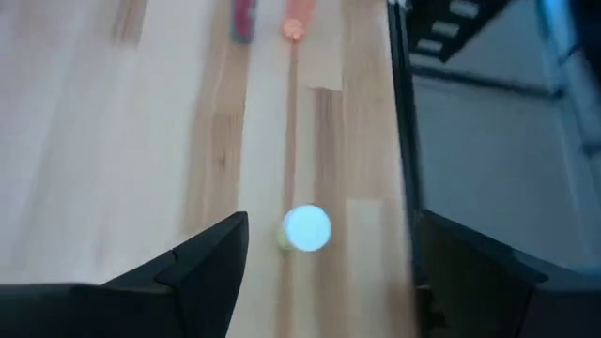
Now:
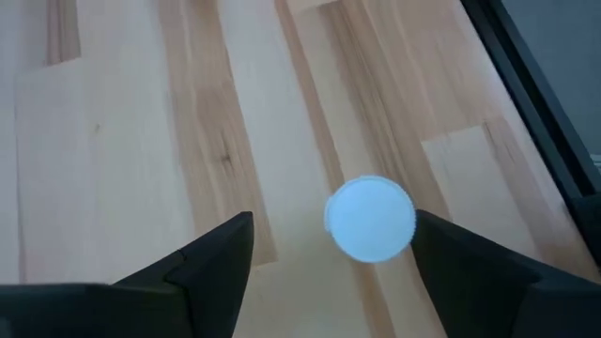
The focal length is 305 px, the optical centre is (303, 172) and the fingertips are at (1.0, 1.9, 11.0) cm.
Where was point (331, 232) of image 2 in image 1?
[288, 230]
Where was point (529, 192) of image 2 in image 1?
[392, 248]
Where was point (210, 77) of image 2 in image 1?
[229, 104]
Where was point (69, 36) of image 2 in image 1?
[133, 28]
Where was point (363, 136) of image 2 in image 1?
[314, 181]
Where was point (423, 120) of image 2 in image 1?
[351, 185]
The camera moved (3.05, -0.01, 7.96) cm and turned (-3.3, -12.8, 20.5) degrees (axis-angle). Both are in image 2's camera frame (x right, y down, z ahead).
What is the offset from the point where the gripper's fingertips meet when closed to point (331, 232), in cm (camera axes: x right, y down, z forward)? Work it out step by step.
Match in image 1: (288, 230)
Lens distortion: small
Without the rotation = (288, 230) rotated by (3.3, 12.8, -20.5) degrees = (374, 203)
Shift in x = 374 - 331 = 43 px
Pixels from centre = 374 - 303 = 71 px
Depth = (focal length × move right - pixels from centre × move ahead) / shift = (305 × 3.05 - 71 × 7.96) / 43 = (930.25 - 565.16) / 43 = 365.09 / 43 = 8.5 cm
Right of the camera = (x - centre x) × depth / focal length = (331 - 303) × 8.5 / 305 = 0.8 cm
Down from the camera = (y - centre y) × depth / focal length = (232 - 172) × 8.5 / 305 = 1.7 cm
From the fingertips = (right, down, depth) - fingertips = (0.8, 1.7, 8.5) - (1.0, 1.9, 11.0) = (-0.2, -0.2, -2.5) cm
If I closed now, would that point be between the fingertips? maybe
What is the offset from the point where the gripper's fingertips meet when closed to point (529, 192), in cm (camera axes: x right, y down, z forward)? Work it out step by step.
Match in image 1: (392, 248)
Lens distortion: small
Without the rotation = (392, 248) rotated by (3.3, 12.8, -20.5) degrees = (491, 185)
Shift in x = 491 - 529 = -38 px
Pixels from centre = 491 - 303 = 188 px
Depth = (focal length × move right - pixels from centre × move ahead) / shift = (305 × 3.05 - 188 × 7.96) / (-38) = (930.25 - 1496.48) / (-38) = -566.23 / (-38) = 14.9 cm
Right of the camera ≈ 11.2 cm
Down from the camera ≈ 1.0 cm
From the fingertips = (right, down, depth) - fingertips = (11.2, 1.0, 14.9) - (1.0, 1.9, 11.0) = (10.2, -0.9, 3.9) cm
If I closed now, would that point be between the fingertips? no
